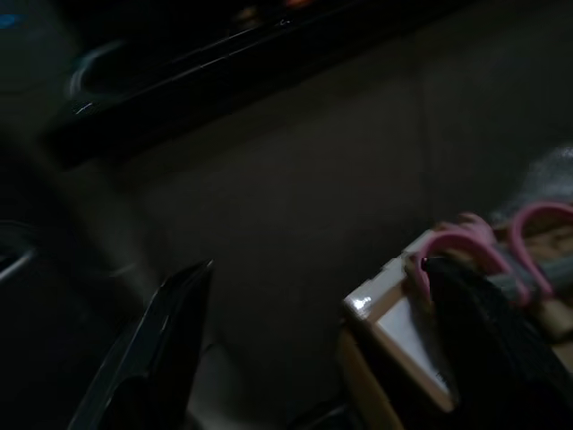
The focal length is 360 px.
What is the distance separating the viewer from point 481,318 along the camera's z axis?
3.02 inches

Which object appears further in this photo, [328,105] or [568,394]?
[328,105]

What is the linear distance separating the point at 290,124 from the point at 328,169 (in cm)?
6.6

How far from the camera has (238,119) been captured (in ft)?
0.98

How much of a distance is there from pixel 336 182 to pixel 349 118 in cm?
6.6

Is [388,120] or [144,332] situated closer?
[144,332]

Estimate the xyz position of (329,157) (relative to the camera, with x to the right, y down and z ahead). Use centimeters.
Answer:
(4.2, -5.3, 35.7)

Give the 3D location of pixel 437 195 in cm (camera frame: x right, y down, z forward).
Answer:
(18.2, -1.9, 43.4)

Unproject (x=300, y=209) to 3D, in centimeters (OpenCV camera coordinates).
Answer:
(1.4, -0.2, 37.3)

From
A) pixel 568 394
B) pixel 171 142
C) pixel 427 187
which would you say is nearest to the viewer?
pixel 568 394

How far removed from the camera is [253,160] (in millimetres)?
325

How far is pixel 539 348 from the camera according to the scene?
7.0 cm

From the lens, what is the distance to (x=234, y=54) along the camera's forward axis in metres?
0.27

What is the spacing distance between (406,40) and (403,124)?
0.262 feet

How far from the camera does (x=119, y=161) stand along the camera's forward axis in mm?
278

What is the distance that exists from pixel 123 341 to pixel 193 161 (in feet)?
0.80

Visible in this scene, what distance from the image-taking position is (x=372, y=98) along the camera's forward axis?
349 mm

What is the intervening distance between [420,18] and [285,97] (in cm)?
15.1

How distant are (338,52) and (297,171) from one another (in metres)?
0.11

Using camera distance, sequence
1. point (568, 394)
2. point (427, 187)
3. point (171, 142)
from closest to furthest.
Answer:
point (568, 394) < point (171, 142) < point (427, 187)

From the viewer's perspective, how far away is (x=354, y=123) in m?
0.35

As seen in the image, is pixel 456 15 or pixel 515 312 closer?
pixel 515 312

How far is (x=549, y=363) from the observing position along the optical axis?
67 mm
